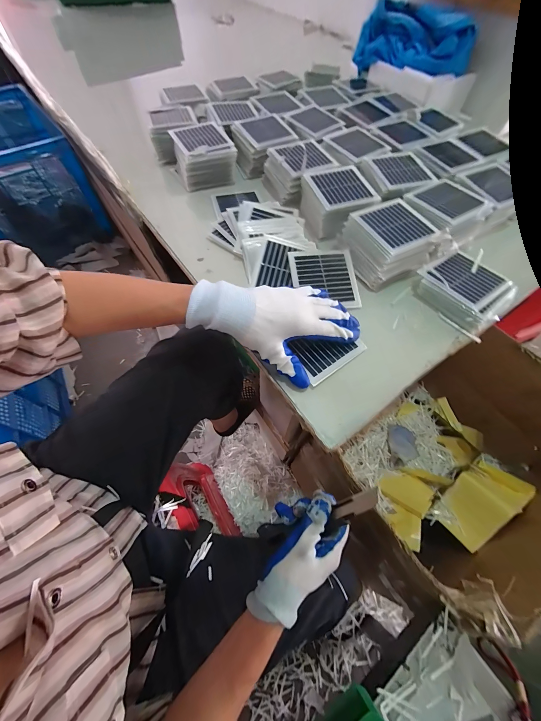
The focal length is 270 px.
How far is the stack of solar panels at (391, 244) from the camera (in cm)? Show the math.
Edges: (355, 275), (439, 231)
True span ~ 14.5 cm
Span in the image = sqrt((439 - 355)**2 + (275 - 231)**2) = 95 px
Depth = focal length * true span / span in the image = 270 * 14.5 / 95 = 41.2 cm
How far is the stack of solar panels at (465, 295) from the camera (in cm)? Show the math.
Edges: (424, 267), (500, 316)
True span ~ 13.2 cm
Span in the image = sqrt((500 - 424)**2 + (316 - 267)**2) = 90 px
Depth = focal length * true span / span in the image = 270 * 13.2 / 90 = 39.6 cm
